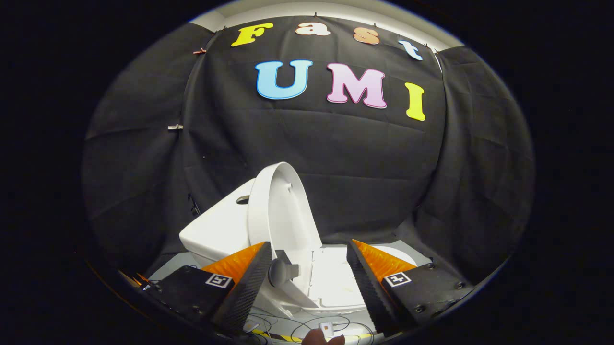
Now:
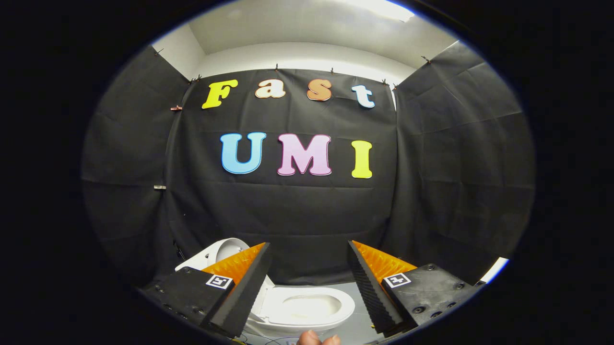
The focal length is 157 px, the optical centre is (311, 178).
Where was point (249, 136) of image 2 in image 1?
[292, 63]
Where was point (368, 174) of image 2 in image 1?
[422, 117]
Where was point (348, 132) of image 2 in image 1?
[401, 74]
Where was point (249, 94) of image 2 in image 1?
[288, 32]
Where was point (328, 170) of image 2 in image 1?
[383, 104]
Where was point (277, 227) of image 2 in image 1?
[323, 165]
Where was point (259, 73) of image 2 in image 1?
[296, 18]
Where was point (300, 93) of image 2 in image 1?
[346, 35]
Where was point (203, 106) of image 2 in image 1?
[233, 44]
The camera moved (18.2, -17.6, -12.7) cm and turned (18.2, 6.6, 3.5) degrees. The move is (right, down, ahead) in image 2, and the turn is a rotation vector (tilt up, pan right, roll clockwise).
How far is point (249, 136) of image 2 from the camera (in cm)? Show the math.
Same point in image 1: (292, 63)
Lens distortion: too large to triangulate
Estimated depth ≈ 96.0 cm
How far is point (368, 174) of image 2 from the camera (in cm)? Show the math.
Same point in image 1: (422, 117)
Lens distortion: too large to triangulate
Estimated depth ≈ 106.4 cm
